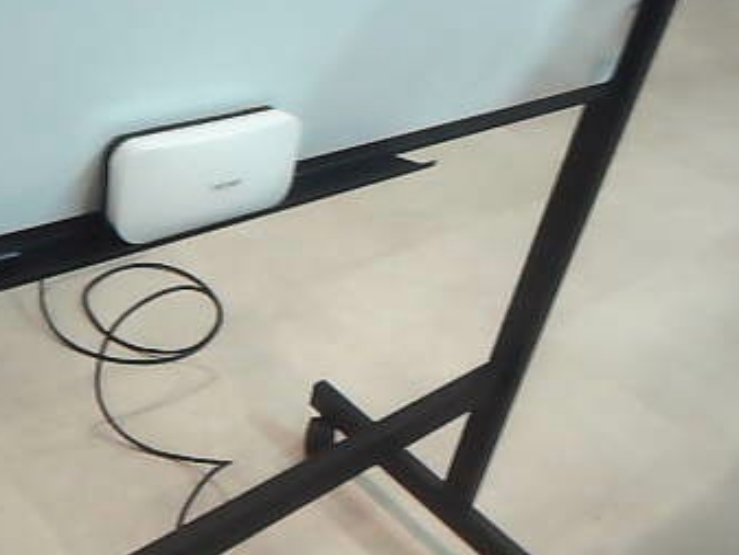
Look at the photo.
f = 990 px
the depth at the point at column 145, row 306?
approx. 5.3 ft

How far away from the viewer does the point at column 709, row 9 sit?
approx. 12.1 ft

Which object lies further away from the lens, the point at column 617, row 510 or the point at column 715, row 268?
the point at column 715, row 268

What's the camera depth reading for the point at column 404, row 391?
approx. 5.1 ft

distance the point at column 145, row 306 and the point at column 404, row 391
approx. 1.5 ft

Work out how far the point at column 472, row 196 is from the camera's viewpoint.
approx. 7.2 ft

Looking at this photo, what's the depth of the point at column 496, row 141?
approx. 8.0 ft

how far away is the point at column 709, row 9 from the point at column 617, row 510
approx. 9.0 ft

